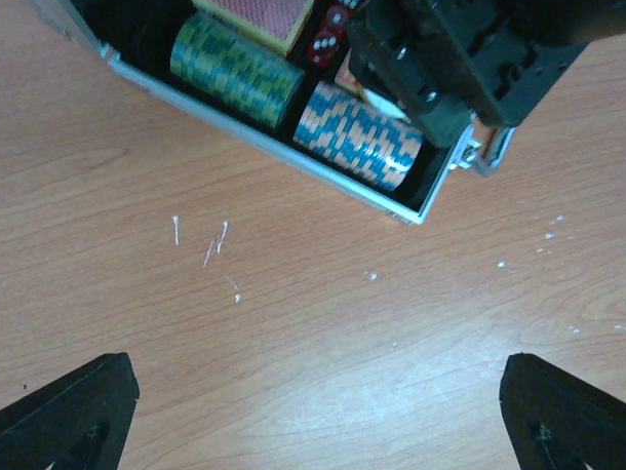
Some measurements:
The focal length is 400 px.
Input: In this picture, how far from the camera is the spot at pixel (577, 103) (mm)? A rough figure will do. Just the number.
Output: 287
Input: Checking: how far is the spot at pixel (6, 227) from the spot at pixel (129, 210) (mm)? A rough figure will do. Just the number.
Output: 76
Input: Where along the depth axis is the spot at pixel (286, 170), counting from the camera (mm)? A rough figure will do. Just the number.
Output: 267
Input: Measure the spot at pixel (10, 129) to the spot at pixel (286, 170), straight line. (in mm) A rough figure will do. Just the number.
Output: 175
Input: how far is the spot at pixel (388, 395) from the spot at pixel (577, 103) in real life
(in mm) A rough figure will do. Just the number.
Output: 249
